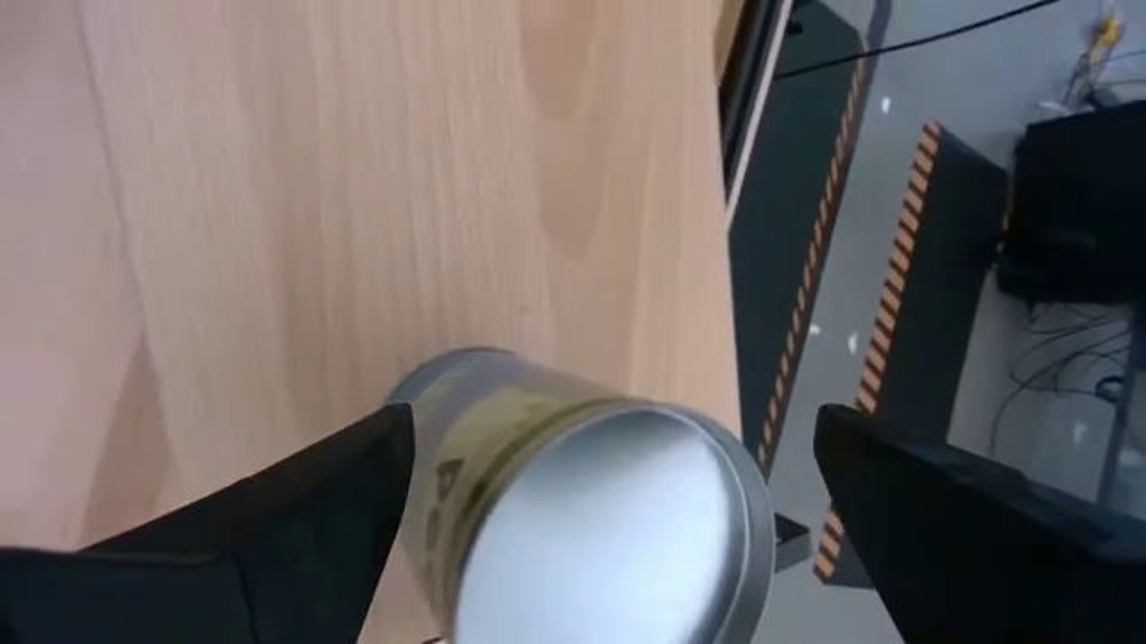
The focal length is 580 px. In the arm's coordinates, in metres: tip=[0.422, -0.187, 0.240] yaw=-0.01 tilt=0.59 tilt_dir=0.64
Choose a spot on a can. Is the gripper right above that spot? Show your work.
Can: at (591, 492)
Going straight down, the gripper lands at: (594, 417)
Error right in the picture ≈ 0.001 m
Error up in the picture ≈ -0.016 m
Picture right, in the arm's axes = (cos(yaw), sin(yaw)) = (cos(-0.01), sin(-0.01)) = (1.000, -0.010)
Picture up, in the arm's axes = (-sin(yaw), cos(yaw)) = (0.010, 1.000)
Move = error right · picture right + error up · picture up = 0.001 · (1.000, -0.010) + (-0.016) · (0.010, 1.000) = (0.001, -0.016) m
Target = tip + move = (0.422, -0.187) + (0.001, -0.016) = (0.423, -0.203) m
Distance to move = √(0.001² + (-0.016)²) = 0.016 m
Lined up (within 0.02 m)? 0.016 < 0.02, so yes
